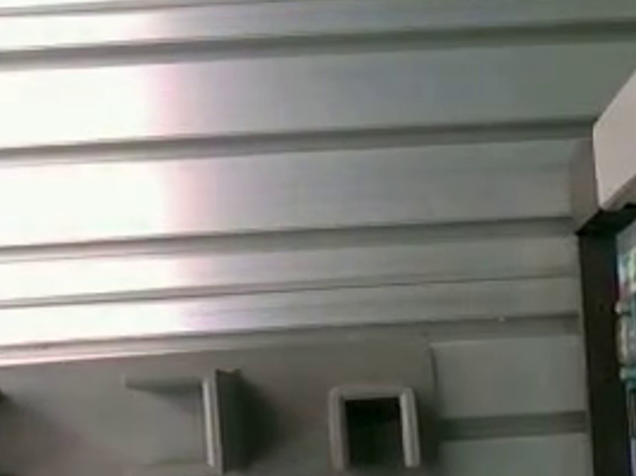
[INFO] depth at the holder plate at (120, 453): 0.37 m
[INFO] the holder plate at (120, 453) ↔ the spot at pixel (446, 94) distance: 0.19 m
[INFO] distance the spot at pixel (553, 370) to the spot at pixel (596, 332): 0.03 m
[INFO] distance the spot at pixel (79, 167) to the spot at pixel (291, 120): 0.09 m
